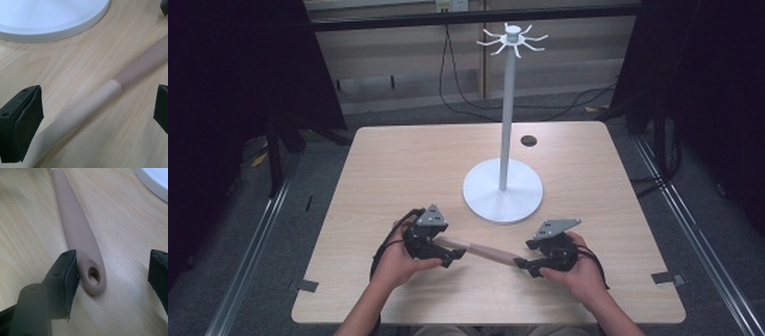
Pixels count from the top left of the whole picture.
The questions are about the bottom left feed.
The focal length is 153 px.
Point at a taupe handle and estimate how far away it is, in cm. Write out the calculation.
Position in the image: (74, 227)
Edge pixels: (64, 235), (89, 225)
Size in the image = sqrt((89 - 64)**2 + (235 - 225)**2) = 27 px
Actual size ~ 2.2 cm
Distance from the camera = focal length * actual size / size in the image = 153 * 2.2 / 27 = 12.5 cm
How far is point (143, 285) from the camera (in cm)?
11.2
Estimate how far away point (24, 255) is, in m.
0.132
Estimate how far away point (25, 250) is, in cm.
13.4
